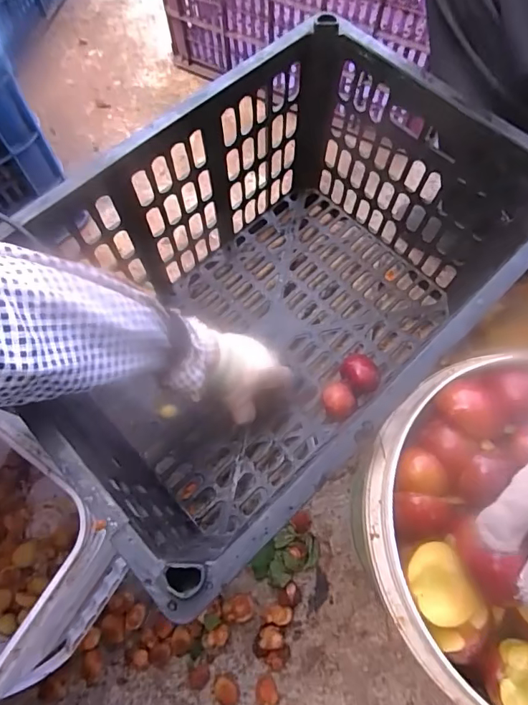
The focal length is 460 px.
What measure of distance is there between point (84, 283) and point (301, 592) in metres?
0.44

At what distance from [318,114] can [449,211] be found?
0.21m

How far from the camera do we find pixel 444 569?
34.1 centimetres

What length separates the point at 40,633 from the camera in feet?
1.61

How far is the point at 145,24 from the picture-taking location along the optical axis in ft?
2.88

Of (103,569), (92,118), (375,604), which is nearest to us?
(103,569)

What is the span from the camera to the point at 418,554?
34.5cm

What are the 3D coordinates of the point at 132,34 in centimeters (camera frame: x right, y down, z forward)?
(-26.9, -65.0, 87.3)

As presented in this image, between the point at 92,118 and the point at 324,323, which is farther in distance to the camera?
the point at 92,118

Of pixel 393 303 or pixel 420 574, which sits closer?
pixel 420 574

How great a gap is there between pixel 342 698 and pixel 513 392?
393 millimetres

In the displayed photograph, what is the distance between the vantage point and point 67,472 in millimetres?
328

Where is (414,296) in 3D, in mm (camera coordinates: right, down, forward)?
(214, -87, 672)

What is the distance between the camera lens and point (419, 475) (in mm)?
362

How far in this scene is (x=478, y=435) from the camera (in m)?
0.36

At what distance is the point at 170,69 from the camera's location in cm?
83.7

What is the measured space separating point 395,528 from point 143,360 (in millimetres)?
233

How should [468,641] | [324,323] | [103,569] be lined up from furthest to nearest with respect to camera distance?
[324,323] → [103,569] → [468,641]

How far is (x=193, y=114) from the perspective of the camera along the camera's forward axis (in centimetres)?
44.4

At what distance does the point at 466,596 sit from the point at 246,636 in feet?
1.02

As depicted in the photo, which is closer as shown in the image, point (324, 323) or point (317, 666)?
point (317, 666)

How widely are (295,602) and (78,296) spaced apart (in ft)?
1.44

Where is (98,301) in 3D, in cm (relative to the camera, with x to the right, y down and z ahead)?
(-12.7, -4.2, 34.6)
